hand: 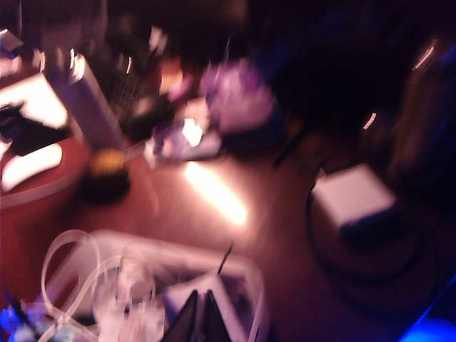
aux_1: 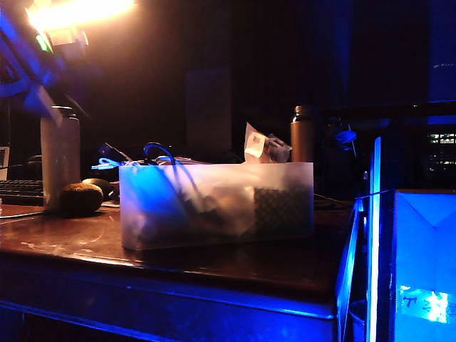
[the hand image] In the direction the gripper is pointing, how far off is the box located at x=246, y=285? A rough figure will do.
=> 16 cm
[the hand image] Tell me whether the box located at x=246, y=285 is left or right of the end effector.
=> Right
